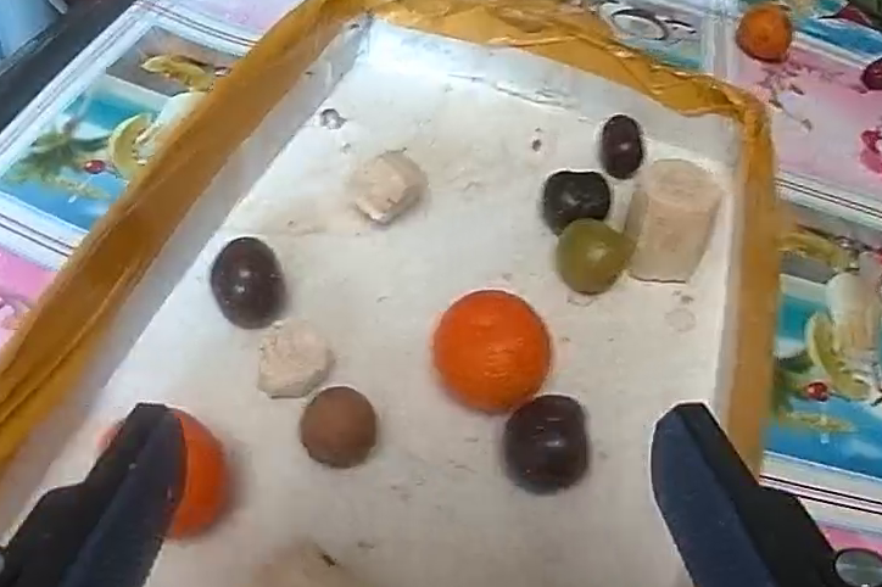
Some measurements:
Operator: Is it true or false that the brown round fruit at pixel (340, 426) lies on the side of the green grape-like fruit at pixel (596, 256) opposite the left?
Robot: false
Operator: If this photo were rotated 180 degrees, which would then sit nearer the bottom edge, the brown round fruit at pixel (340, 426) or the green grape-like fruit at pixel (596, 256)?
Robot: the green grape-like fruit
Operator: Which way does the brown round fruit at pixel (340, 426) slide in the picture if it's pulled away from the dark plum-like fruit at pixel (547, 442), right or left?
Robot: left
